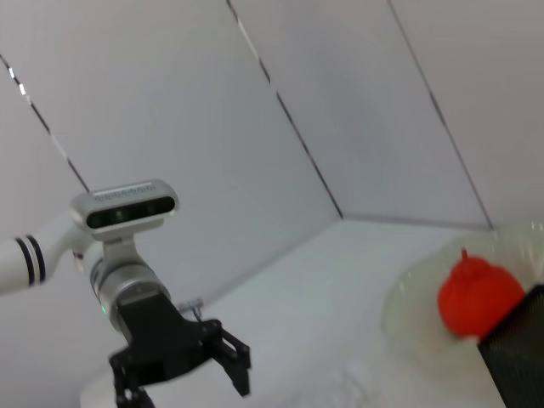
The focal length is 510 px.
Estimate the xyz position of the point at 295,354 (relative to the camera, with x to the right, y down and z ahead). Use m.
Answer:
(0.022, 0.191, 0.658)

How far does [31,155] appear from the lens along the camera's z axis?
86.0 centimetres

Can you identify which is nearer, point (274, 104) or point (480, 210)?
point (480, 210)

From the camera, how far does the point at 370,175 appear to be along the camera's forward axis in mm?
896

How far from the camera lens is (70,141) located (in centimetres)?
88.1

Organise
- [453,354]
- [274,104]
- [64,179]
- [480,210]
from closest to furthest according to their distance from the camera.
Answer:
[453,354] < [480,210] < [64,179] < [274,104]

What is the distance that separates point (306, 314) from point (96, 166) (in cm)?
45.0

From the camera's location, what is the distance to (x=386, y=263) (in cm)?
77.7

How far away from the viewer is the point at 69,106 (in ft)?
2.874

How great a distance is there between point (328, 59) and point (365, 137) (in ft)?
0.455

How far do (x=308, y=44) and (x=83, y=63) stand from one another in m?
0.382

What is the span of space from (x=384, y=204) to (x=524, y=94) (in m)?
0.384

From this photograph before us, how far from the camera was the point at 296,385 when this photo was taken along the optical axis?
1.952ft

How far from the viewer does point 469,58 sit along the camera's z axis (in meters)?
0.586

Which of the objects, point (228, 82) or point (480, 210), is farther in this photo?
point (228, 82)

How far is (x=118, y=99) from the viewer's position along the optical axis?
904 millimetres

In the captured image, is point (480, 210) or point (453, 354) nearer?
point (453, 354)

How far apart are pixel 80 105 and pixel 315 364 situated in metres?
0.587

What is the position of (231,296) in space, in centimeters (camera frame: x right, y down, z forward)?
(-8.7, 17.2, 97.1)

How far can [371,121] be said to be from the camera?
806 mm

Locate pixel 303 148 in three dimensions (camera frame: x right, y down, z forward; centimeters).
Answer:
(5.1, -11.6, 104.3)

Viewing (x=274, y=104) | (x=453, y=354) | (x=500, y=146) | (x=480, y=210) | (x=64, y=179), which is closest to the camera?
(x=453, y=354)

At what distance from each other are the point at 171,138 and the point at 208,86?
120 millimetres
